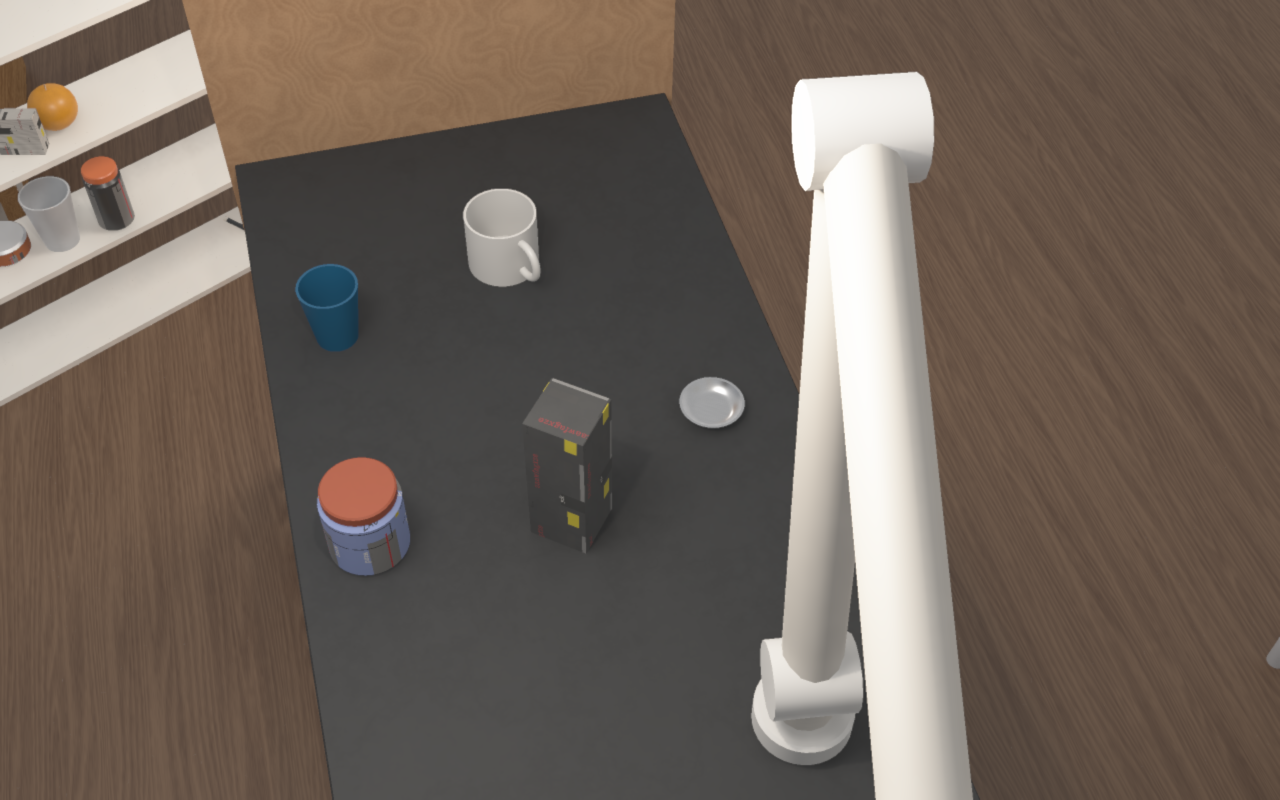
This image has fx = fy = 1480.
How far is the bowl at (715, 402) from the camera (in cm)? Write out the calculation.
True size: about 7.6 cm
Edges: (680, 402), (744, 402)
Apparent size = 744 - 680 = 64 px
Depth = focal length * true size / apparent size = 1480 * 7.6 / 64 = 175.8 cm
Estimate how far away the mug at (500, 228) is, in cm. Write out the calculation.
True size: about 12.4 cm
Edges: (498, 189), (504, 285)
Apparent size = sqrt((504 - 498)^2 + (285 - 189)^2) = 96 px
Depth = focal length * true size / apparent size = 1480 * 12.4 / 96 = 191.2 cm
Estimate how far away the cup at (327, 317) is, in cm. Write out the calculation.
True size: about 10.4 cm
Edges: (326, 264), (328, 350)
Apparent size = sqrt((328 - 326)^2 + (350 - 264)^2) = 86 px
Depth = focal length * true size / apparent size = 1480 * 10.4 / 86 = 179.0 cm
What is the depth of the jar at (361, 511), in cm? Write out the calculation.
True size: about 12.6 cm
Edges: (351, 459), (374, 573)
Apparent size = sqrt((374 - 351)^2 + (573 - 459)^2) = 116 px
Depth = focal length * true size / apparent size = 1480 * 12.6 / 116 = 160.8 cm
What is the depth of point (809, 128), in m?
1.034
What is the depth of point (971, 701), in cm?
226.8
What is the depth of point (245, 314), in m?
2.758
